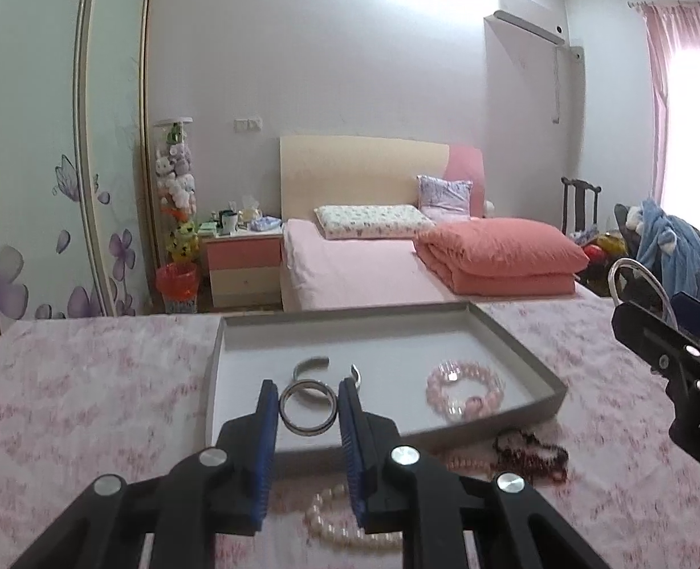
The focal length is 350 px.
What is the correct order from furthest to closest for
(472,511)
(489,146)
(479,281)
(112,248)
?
(489,146) → (112,248) → (479,281) → (472,511)

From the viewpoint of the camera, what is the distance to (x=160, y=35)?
63.87 inches

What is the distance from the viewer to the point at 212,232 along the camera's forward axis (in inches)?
74.15

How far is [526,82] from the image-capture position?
2327 mm

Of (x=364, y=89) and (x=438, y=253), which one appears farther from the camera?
(x=364, y=89)

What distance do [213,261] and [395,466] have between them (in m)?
2.050

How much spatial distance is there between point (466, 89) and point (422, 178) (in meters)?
0.858

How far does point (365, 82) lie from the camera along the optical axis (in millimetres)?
2094

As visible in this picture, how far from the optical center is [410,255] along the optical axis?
173.8cm

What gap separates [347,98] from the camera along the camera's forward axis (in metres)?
2.109

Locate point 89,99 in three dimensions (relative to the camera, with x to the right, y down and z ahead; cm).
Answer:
(-112.4, -86.7, 108.2)

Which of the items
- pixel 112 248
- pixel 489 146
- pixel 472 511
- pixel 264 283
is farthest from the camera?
pixel 489 146

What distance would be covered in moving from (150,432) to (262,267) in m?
1.816

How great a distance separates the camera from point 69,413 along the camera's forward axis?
0.798ft

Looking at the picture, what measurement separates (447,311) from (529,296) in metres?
1.105

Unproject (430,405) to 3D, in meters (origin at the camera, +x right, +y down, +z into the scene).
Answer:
(0.079, 0.113, 0.313)

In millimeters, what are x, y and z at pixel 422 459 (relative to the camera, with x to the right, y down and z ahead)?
(18, 41, 75)

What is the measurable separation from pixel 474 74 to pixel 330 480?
2837mm

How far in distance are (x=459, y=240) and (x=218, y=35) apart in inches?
77.19

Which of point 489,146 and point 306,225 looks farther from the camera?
point 489,146

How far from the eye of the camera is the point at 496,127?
2411 millimetres

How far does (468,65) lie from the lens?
7.171 ft

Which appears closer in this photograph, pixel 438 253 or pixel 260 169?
pixel 438 253
